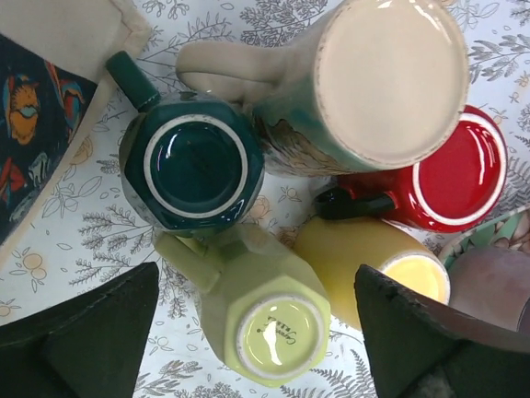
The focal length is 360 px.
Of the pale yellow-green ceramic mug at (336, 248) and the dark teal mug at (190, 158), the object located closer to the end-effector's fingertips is the dark teal mug.
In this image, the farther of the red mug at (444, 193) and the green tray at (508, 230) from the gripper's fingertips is the green tray.
